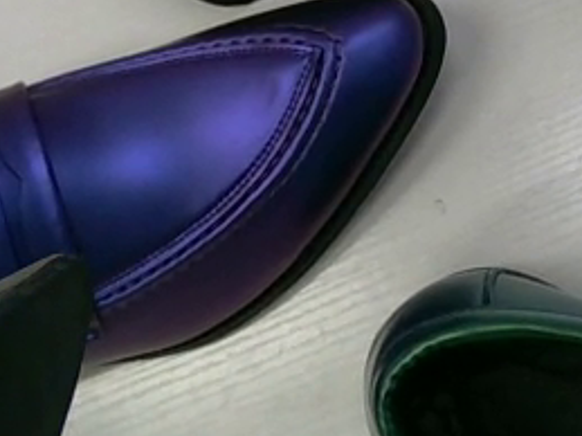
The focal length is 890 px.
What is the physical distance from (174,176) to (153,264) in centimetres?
2.9

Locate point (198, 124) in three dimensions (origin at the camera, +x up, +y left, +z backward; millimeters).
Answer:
(30, 29, -283)

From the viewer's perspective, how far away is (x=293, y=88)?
277 millimetres

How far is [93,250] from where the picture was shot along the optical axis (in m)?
0.29

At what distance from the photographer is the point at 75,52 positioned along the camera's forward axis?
36.6 centimetres

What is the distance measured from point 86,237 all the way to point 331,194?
7.8cm

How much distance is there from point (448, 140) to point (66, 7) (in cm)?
16.9

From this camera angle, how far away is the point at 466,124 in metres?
0.31

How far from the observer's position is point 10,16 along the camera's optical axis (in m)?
0.38

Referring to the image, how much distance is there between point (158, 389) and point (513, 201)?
149 millimetres

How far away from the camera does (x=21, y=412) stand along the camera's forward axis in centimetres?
12.6

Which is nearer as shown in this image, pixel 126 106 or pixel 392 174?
pixel 126 106

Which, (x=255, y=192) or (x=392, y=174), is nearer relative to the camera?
(x=255, y=192)

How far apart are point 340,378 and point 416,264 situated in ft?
0.16

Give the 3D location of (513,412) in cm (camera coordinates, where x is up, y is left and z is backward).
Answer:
(-5.4, -6.2, -24.8)

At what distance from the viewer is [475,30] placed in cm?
31.4

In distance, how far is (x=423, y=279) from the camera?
12.35 inches

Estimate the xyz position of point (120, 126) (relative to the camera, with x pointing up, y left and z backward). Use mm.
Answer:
(29, 54, -286)

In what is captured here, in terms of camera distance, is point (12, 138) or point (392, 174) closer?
point (12, 138)

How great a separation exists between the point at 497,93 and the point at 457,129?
0.02m

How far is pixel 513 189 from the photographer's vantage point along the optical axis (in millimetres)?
306
